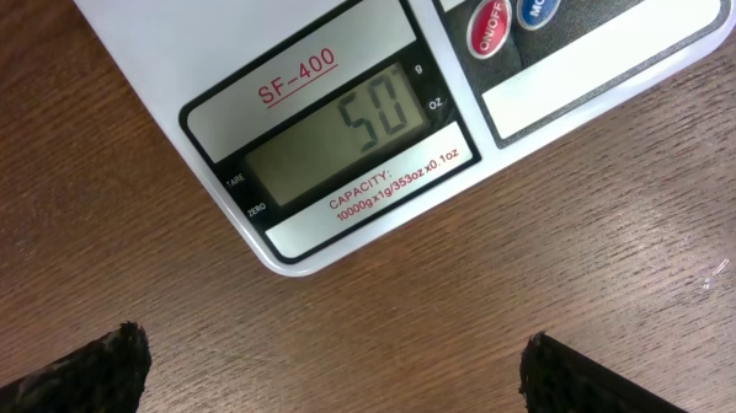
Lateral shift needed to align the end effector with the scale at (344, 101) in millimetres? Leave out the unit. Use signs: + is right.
1
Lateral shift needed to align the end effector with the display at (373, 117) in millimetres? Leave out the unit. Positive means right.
9
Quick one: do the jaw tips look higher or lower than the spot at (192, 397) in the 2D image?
higher
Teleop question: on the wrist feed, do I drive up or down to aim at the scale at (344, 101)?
up
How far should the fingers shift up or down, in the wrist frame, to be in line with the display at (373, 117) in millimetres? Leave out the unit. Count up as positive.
47
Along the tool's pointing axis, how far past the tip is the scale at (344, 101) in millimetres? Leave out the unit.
41
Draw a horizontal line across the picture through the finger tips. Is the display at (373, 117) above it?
yes
